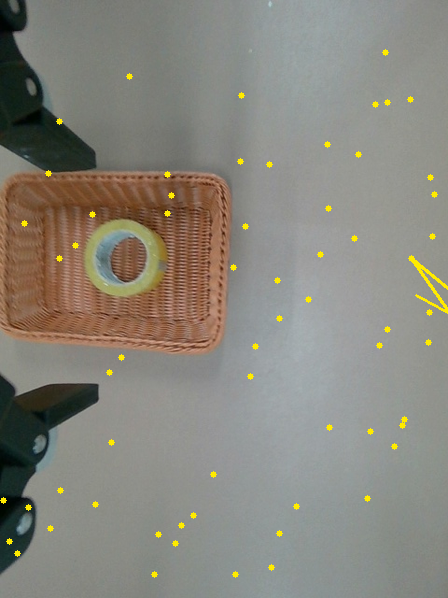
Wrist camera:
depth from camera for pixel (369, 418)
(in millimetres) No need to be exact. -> about 522 millimetres
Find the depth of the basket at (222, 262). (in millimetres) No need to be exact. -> about 490 millimetres
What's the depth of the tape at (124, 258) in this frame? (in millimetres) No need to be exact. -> about 563 millimetres
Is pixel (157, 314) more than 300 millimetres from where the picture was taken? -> yes
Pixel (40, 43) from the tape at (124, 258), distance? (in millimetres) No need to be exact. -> about 365 millimetres
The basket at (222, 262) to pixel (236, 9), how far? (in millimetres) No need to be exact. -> about 381 millimetres
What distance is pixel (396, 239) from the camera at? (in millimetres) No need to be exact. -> about 511 millimetres
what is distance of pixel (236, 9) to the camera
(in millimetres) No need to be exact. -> about 530 millimetres
